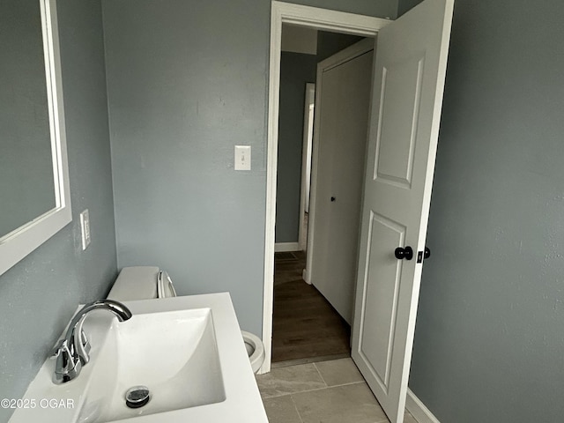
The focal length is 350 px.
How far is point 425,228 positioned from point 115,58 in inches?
61.1

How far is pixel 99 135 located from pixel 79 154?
1.05 ft

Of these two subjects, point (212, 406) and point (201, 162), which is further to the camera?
point (201, 162)

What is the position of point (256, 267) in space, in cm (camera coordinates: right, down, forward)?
(-14, 31, 192)

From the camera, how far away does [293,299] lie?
3041 millimetres

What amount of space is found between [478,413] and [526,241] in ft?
2.42

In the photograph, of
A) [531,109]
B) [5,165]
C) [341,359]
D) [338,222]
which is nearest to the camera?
[5,165]

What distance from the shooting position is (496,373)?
1.31 metres

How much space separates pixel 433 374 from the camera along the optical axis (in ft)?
5.44

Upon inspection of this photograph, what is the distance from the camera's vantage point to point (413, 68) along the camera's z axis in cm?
151

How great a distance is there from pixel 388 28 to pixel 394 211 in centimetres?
91

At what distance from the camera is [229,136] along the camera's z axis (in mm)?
1739

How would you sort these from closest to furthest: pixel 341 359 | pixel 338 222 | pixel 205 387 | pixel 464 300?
pixel 205 387 < pixel 464 300 < pixel 341 359 < pixel 338 222

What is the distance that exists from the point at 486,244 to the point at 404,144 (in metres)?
0.54

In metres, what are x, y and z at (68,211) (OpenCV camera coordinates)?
(-0.58, 0.00, 0.94)

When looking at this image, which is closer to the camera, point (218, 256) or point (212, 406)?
point (212, 406)

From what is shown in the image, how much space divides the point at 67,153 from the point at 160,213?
0.78 metres

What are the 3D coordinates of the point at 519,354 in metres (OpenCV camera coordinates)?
(0.83, 0.50, 1.21)

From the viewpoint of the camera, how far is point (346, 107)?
8.33 ft

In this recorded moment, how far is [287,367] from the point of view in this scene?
2.12 meters

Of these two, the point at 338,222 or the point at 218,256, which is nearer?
the point at 218,256

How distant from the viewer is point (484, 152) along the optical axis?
53.5 inches

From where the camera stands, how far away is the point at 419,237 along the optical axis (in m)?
1.46
